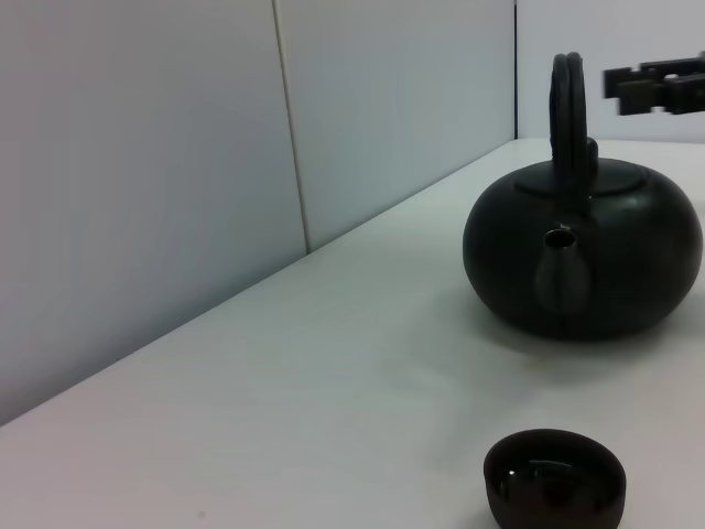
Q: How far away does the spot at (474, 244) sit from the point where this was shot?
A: Roughly 15.7 inches.
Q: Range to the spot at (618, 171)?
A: Roughly 14.9 inches.
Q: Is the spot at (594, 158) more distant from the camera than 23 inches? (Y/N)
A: N.
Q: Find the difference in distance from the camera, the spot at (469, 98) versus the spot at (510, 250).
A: Roughly 14.1 inches.
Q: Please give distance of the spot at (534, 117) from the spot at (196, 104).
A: Roughly 19.7 inches.
